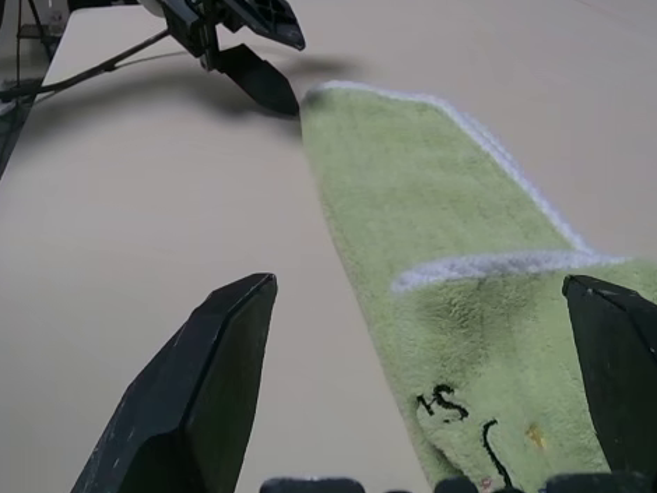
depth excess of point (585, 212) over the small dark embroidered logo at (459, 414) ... 10.8 cm
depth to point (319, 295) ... 26.1 cm
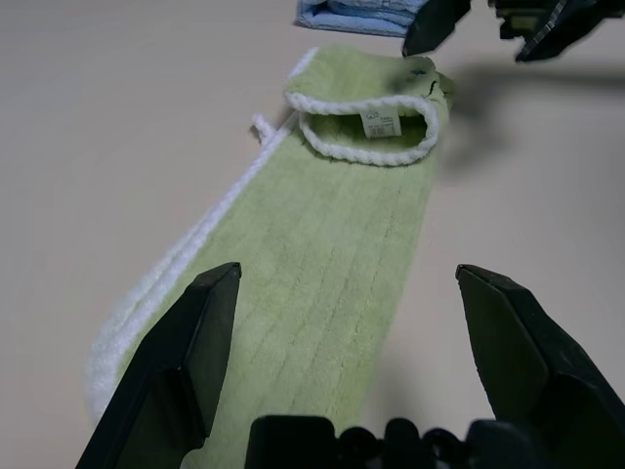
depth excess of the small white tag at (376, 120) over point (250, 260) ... 5.0 cm
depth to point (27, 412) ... 17.5 cm
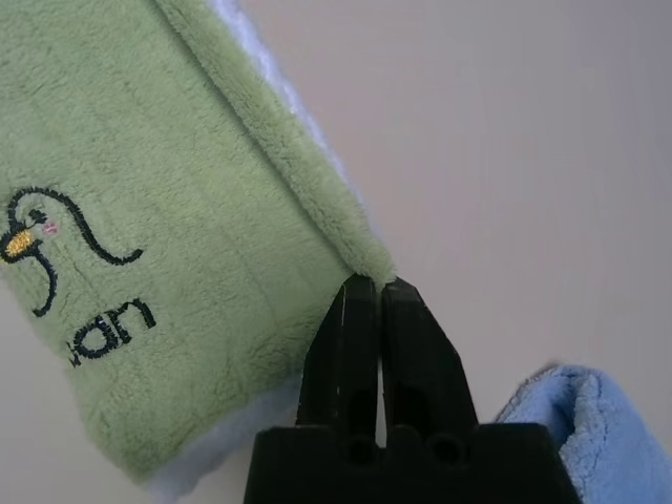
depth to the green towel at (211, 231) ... 12.7 cm
